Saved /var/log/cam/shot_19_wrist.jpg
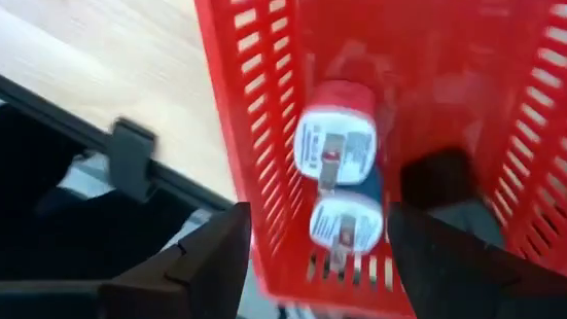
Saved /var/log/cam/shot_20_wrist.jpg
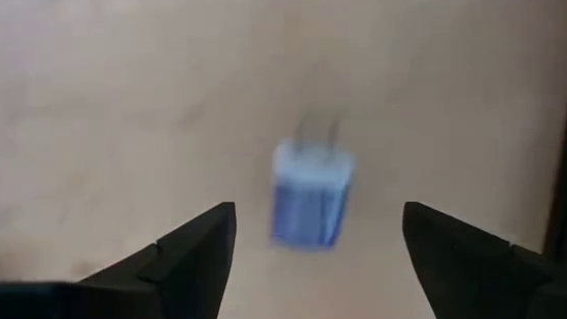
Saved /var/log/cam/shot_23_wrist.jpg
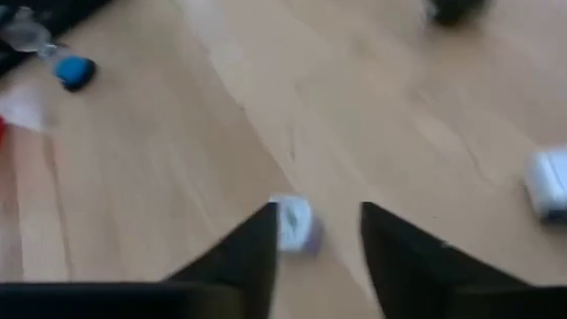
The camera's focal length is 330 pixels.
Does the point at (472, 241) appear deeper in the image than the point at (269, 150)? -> no
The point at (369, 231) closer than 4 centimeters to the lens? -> no
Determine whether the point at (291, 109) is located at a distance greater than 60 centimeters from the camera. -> no
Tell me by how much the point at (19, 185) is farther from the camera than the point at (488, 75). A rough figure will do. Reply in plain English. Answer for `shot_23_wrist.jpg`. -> About 11 centimeters.
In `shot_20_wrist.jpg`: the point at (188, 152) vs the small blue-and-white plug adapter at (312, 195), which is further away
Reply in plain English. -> The point at (188, 152) is more distant.
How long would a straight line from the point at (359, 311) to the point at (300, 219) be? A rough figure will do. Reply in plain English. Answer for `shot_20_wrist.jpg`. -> ~8 centimeters
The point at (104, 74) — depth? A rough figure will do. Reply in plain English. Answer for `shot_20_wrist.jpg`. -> The point at (104, 74) sits about 14 centimeters away.
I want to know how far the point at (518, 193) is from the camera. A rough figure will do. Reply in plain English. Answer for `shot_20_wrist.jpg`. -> 15 centimeters.
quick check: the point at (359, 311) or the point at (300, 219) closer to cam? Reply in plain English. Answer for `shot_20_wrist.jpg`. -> Going with the point at (300, 219).
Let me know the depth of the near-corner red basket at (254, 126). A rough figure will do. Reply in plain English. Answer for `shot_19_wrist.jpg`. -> About 12 centimeters.
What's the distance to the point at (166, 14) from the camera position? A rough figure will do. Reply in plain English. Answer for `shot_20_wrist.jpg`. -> Maybe 13 centimeters.
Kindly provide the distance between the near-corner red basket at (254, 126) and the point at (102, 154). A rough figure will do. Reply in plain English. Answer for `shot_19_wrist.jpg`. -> Around 13 centimeters.
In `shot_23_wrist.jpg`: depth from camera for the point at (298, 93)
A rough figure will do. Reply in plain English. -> 28 centimeters from the camera.
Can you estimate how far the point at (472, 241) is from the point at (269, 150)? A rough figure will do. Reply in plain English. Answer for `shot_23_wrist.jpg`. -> About 15 centimeters, straight-line.
